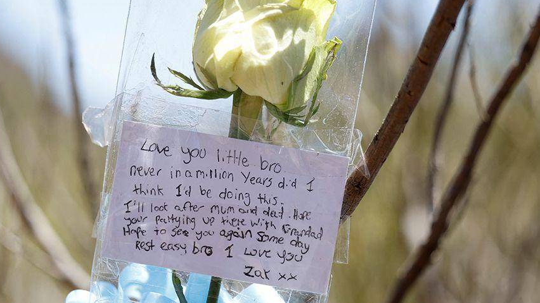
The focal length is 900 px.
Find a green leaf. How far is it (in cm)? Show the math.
Position in the image: (187, 91)
Edges: (151, 74), (229, 97)
Size in pixels = sqrt((229 - 151)**2 + (97 - 74)**2) = 81 px
Actual size ~ 3.5 cm
Depth = focal length * actual size / size in pixels = 900 * 3.5 / 81 = 38.9 cm
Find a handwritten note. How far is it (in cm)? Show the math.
Position in the image: (224, 207)
Edges: (112, 190), (336, 226)
Size in pixels = sqrt((336 - 112)**2 + (226 - 190)**2) = 227 px
Actual size ~ 10.2 cm
Depth = focal length * actual size / size in pixels = 900 * 10.2 / 227 = 40.4 cm
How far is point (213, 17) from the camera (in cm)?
38.9
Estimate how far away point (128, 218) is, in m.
0.40
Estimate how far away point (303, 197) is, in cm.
40.5
